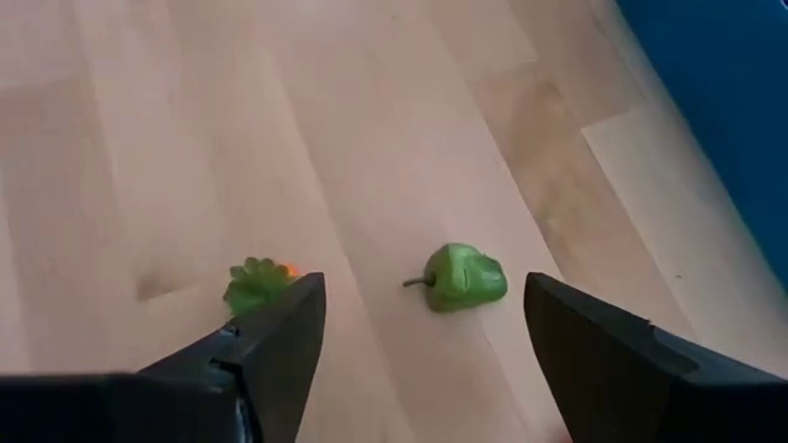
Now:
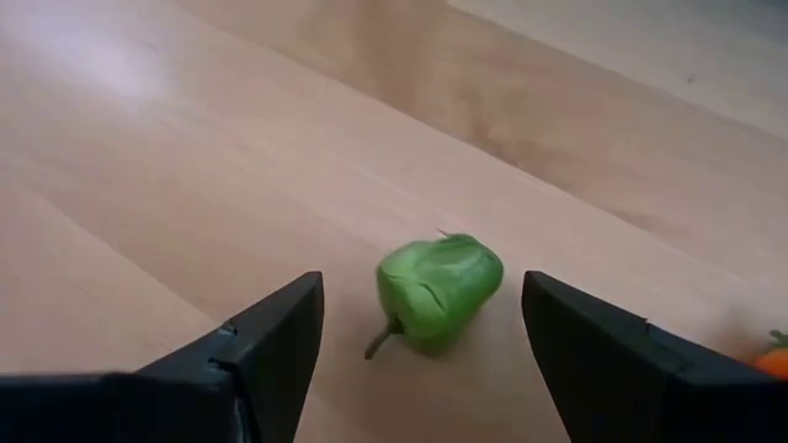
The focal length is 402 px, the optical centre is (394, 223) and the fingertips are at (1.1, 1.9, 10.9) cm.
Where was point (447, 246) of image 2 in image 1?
[486, 261]
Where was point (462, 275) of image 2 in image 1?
[485, 279]
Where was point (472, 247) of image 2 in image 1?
[497, 271]
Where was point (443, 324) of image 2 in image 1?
[461, 295]
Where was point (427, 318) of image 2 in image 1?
[456, 286]
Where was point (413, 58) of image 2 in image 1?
[538, 146]
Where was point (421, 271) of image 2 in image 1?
[467, 262]
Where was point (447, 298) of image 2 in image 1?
[471, 285]
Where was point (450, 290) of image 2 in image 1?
[474, 282]
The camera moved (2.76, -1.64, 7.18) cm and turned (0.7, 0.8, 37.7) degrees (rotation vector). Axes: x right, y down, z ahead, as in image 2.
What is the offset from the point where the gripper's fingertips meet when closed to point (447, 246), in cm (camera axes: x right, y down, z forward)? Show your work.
Same point in image 1: (486, 261)
Lens distortion: small
Corrected for the turn = (486, 261) rotated by (-0.7, -0.8, -37.7) degrees = (486, 203)
Disparity in y = 203 - 246 = -43 px
Pixels from centre = 203 - 223 = -20 px
Depth = (focal length · move down - pixels from centre · move ahead) / disparity = (402 · (-1.64) - (-20) · 7.18) / (-43) = (-659.28 - (-143.6)) / (-43) = -515.68 / (-43) = 12.0 cm
Right of the camera = (x - centre x) · depth / focal length = (447 - 394) · 12.0 / 402 = 1.6 cm
Down from the camera = (y - centre y) · depth / focal length = (246 - 223) · 12.0 / 402 = 0.7 cm
Offset = (right, down, depth) - fingertips = (1.6, 0.7, 12.0) - (1.1, 1.9, 10.9) = (0.5, -1.2, 1.1) cm
Between the fingers? maybe
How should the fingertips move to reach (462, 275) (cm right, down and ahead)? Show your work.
Same point in image 1: (485, 279)
Lens distortion: small
Corrected for the turn = (485, 279) rotated by (-0.7, -0.8, -37.7) degrees = (496, 218)
Disparity in y = 218 - 275 = -57 px
Pixels from centre = 218 - 223 = -5 px
Depth = (focal length · move down - pixels from centre · move ahead) / disparity = (402 · (-1.64) - (-5) · 7.18) / (-57) = (-659.28 - (-35.9)) / (-57) = -623.38 / (-57) = 10.9 cm
Right of the camera = (x - centre x) · depth / focal length = (462 - 394) · 10.9 / 402 = 1.8 cm
Down from the camera = (y - centre y) · depth / focal length = (275 - 223) · 10.9 / 402 = 1.4 cm
Offset = (right, down, depth) - fingertips = (1.8, 1.4, 10.9) - (1.1, 1.9, 10.9) = (0.7, -0.5, 0.0) cm
Between the fingers? yes
